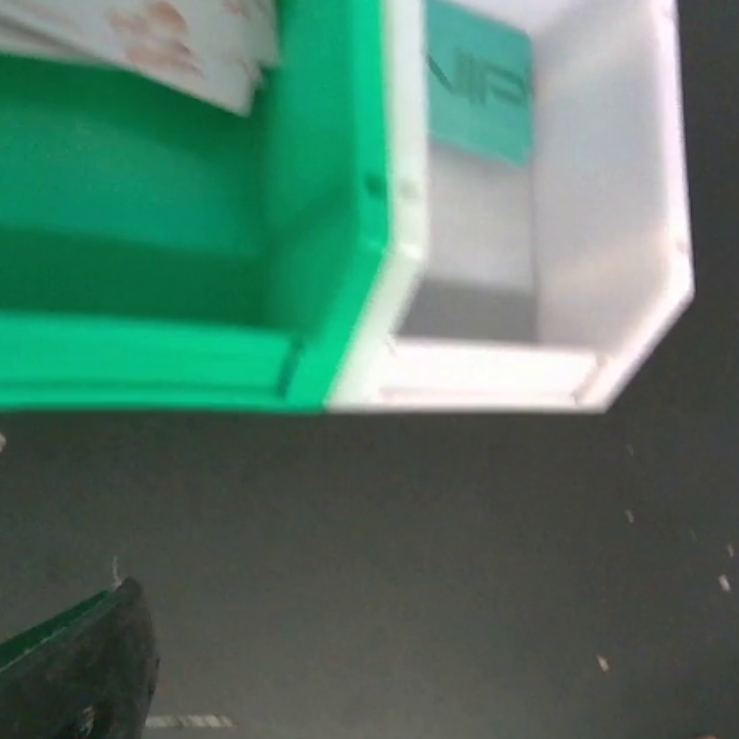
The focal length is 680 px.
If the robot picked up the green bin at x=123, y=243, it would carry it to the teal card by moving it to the right in the frame.
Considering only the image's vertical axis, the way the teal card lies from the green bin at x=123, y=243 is up.
